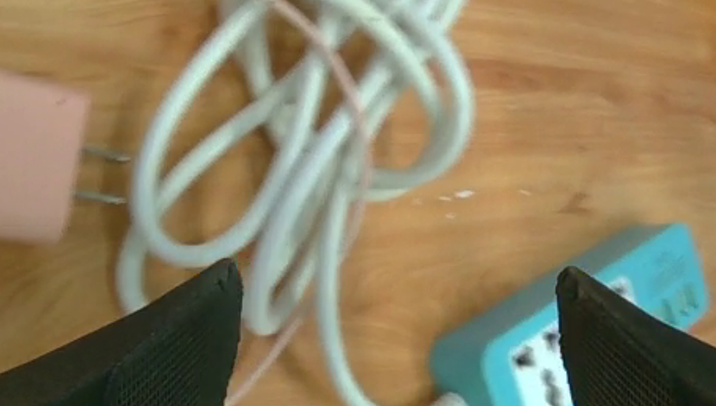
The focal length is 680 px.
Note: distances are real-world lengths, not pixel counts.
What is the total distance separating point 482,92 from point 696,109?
0.617 feet

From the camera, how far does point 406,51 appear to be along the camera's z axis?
0.671 ft

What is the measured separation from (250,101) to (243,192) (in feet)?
0.106

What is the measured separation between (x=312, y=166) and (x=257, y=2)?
0.052 meters

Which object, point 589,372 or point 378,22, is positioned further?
point 378,22

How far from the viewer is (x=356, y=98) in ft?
0.678

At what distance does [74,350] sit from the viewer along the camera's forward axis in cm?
10.1

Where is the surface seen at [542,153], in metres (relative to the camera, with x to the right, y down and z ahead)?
(0.089, -0.024, 0.322)

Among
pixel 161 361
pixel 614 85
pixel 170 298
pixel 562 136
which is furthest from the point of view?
pixel 614 85

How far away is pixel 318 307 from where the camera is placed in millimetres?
214

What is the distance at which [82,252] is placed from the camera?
7.99 inches

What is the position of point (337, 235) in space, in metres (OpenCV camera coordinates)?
(-0.006, 0.010, 0.214)

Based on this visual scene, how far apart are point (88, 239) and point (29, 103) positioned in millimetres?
47

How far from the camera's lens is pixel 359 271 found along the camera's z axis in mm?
256

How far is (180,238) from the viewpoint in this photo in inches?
8.63

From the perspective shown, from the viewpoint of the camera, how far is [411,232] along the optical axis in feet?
0.892

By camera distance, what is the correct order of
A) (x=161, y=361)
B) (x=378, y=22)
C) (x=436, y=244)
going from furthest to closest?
(x=436, y=244)
(x=378, y=22)
(x=161, y=361)

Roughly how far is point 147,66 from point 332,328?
102mm

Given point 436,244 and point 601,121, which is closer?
point 436,244

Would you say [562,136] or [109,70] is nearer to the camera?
[109,70]

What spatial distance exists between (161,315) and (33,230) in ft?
0.253

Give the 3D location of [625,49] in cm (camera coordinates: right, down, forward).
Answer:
(15.1, -8.7, 37.4)

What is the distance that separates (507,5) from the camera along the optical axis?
32.2 centimetres
